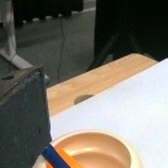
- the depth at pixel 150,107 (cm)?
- 52.3 centimeters
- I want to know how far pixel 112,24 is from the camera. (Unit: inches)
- 64.4 inches
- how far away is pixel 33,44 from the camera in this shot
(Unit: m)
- 2.180 meters
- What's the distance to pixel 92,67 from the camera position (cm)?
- 165.5 centimeters
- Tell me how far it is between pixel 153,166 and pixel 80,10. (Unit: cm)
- 253.2 centimeters
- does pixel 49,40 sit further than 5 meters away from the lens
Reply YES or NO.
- NO
